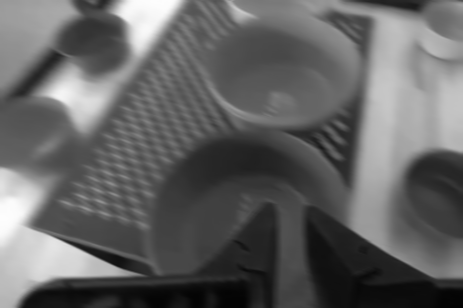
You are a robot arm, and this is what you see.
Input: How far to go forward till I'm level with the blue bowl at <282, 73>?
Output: approx. 193 millimeters
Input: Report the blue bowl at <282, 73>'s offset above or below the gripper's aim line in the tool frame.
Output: up: 43 millimeters
